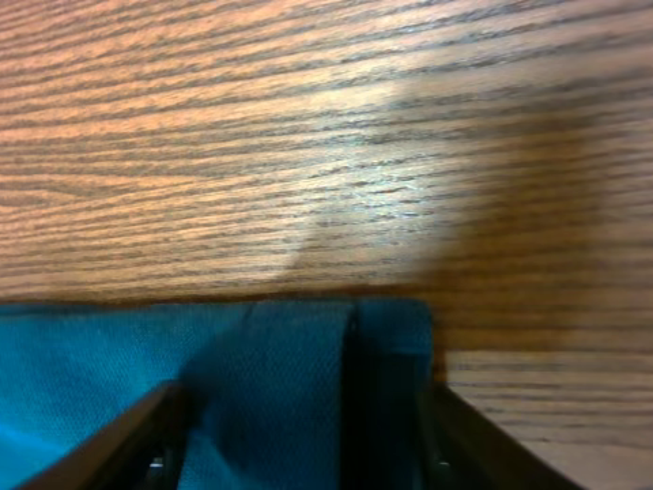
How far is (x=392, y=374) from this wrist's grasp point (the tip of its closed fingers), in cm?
2.2

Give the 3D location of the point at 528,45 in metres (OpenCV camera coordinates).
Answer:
(0.042, -0.042, 0.094)

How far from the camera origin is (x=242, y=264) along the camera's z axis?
0.122 m

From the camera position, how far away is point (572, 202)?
0.098m

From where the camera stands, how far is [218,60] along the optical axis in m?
0.112

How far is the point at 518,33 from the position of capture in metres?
0.094

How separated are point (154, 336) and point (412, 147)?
0.261 feet

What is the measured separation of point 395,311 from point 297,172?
0.138 feet

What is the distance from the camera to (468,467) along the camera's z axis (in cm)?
6.9

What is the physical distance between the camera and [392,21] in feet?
0.327

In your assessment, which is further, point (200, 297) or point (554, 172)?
point (200, 297)

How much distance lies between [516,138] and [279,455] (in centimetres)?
8.5

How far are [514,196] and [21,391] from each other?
0.467ft

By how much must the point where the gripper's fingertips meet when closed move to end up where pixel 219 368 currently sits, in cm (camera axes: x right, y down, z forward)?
(-1.8, -0.6, 0.4)

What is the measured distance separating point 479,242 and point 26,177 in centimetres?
13.8

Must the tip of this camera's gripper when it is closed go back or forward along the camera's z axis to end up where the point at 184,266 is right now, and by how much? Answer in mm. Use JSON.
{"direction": "forward", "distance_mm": 32}

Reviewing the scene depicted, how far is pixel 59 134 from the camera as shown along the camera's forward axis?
12.9 centimetres

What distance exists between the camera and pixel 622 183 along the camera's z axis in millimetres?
95

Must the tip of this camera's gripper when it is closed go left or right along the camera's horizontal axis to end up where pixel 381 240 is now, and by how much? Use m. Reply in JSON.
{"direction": "right", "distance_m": 0.020}

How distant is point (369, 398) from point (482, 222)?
0.048 metres

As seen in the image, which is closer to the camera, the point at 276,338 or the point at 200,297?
the point at 276,338

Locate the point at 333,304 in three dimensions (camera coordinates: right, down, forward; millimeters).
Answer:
(2, 15, 109)

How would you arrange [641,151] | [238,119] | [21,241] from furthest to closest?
[21,241] > [238,119] > [641,151]

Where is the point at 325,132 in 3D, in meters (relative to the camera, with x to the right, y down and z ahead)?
(0.000, -0.028, 0.109)

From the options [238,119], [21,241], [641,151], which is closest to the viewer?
[641,151]

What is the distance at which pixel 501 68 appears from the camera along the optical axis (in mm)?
96

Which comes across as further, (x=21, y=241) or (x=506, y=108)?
(x=21, y=241)
